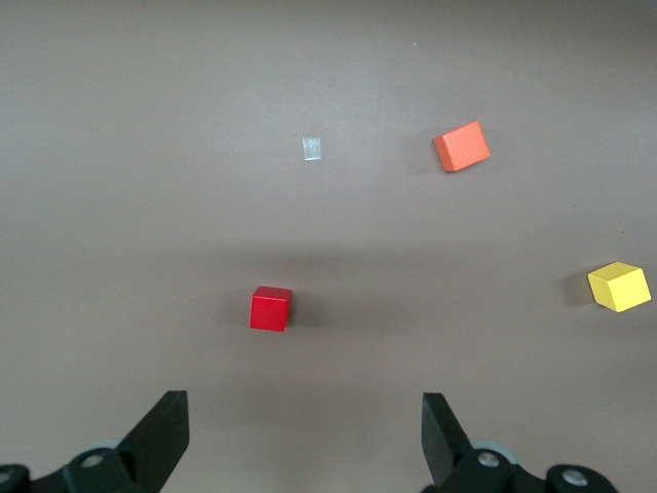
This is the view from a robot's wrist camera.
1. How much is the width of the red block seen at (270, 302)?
5.1 centimetres.
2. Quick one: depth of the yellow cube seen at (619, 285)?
55.1 centimetres.
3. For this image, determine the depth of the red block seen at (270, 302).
54.7 centimetres.
